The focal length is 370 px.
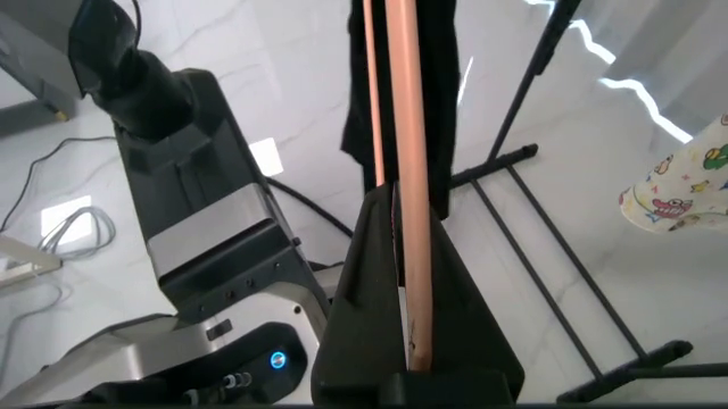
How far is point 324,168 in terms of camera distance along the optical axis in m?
1.332

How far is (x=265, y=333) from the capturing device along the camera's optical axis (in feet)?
1.261

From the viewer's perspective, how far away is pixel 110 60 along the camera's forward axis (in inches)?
13.82

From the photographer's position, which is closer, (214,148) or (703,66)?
(214,148)

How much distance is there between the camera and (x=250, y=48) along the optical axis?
5.282 ft

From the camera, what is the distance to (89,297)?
1161 millimetres

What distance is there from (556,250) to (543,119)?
522mm

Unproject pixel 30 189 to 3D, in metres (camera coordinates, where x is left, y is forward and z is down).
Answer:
(1.239, 1.359, -0.061)

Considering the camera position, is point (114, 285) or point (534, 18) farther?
point (534, 18)

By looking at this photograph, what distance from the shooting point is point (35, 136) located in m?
1.466

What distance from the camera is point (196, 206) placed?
1.425ft

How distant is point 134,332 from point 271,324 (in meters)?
0.142

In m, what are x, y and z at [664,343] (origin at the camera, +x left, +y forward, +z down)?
(-0.861, 1.035, 0.394)

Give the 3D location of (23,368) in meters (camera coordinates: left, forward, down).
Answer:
(1.013, 1.089, 0.489)

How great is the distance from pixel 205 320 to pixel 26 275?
1.219 metres

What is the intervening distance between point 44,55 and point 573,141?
1.474m

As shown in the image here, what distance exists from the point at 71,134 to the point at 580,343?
195.4 centimetres

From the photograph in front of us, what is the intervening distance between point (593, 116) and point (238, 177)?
1423mm

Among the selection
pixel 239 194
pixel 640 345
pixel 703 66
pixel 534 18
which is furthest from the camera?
pixel 534 18

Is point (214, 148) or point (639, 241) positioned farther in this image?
point (639, 241)

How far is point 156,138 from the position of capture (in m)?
0.460

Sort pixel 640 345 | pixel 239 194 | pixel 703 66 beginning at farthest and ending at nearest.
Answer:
pixel 703 66, pixel 640 345, pixel 239 194

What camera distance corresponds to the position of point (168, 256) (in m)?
0.415
